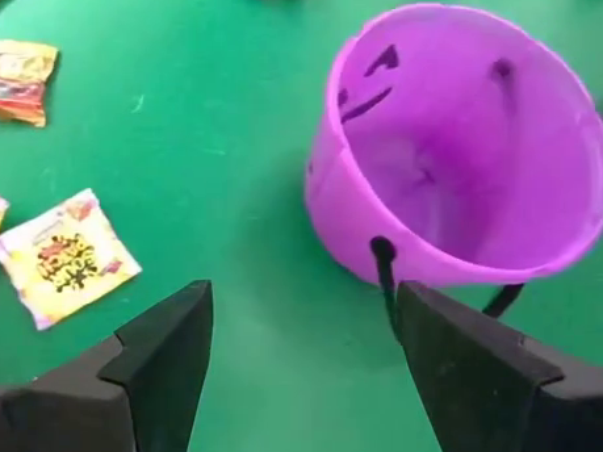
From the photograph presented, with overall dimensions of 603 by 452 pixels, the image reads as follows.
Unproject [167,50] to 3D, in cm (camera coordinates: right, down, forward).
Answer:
(-12.3, -16.0, 38.1)

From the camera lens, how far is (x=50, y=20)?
363 mm

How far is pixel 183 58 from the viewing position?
1.254 ft

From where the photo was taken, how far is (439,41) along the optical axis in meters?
0.296

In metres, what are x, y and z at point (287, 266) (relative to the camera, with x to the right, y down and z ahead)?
(-0.012, 0.032, 0.340)

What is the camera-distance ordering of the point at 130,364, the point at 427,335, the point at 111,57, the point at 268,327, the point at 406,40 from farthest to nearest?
the point at 111,57 > the point at 268,327 > the point at 406,40 > the point at 427,335 > the point at 130,364

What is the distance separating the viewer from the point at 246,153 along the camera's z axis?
14.38 inches

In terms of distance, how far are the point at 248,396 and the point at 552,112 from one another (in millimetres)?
283

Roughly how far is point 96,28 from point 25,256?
21.9 cm

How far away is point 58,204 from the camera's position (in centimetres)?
31.3

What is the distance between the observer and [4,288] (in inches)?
11.30

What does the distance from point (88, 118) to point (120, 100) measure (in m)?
0.031

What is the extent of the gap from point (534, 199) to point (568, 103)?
6.4cm

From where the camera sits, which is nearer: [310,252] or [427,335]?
[427,335]

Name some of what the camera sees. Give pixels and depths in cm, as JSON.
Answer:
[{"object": "yellow packet", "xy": [63, 255], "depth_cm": 29.4}, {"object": "purple bucket", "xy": [460, 138], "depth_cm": 35.3}]

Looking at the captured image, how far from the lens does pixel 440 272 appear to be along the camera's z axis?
0.757 ft

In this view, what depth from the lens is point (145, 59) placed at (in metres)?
0.372

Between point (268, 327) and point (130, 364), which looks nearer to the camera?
point (130, 364)
